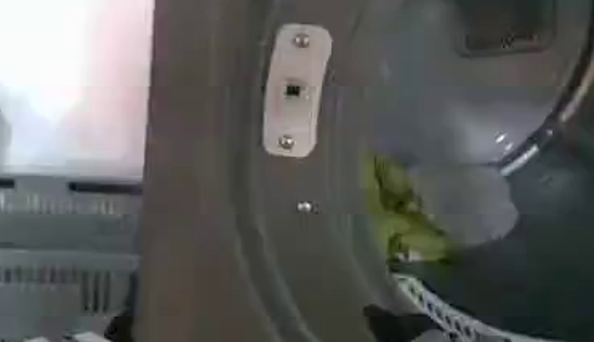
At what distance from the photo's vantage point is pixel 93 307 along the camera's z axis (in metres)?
0.382

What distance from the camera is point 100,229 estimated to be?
0.486 metres

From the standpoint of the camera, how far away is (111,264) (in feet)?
1.208

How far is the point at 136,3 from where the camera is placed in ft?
1.509

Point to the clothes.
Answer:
[399,211]
